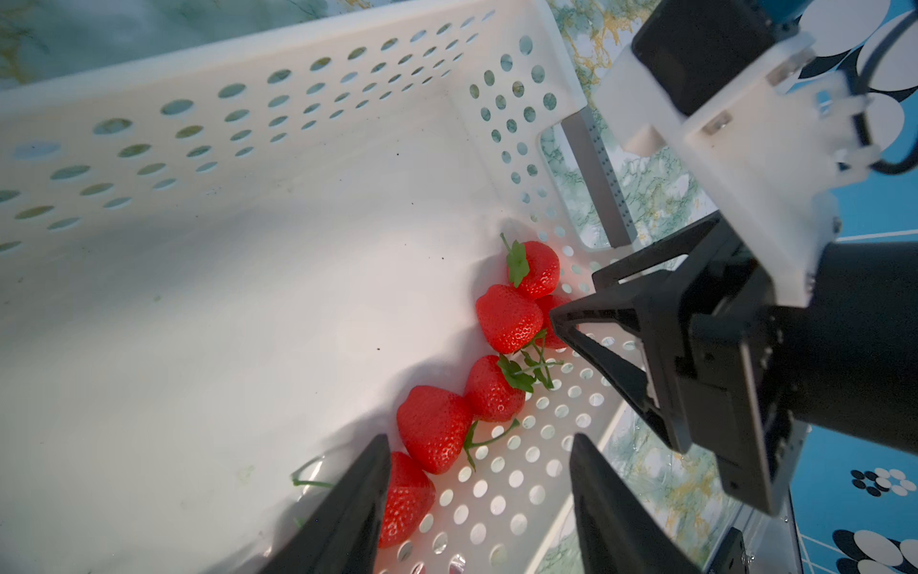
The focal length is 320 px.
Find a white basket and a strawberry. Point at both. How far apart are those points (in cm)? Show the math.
White basket: at (234, 305), depth ≈ 15.1 cm
Strawberry: at (435, 417), depth ≈ 18.1 cm
Difference in the image plane ≈ 11.0 cm
Depth difference = 18.1 - 15.1 = 3.0 cm
Straight-line distance = √(difference in the image plane² + depth difference²) = √(11.0² + 3.0²) = 11.4 cm
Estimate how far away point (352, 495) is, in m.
0.070
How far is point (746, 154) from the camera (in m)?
0.099
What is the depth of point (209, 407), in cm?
14.4
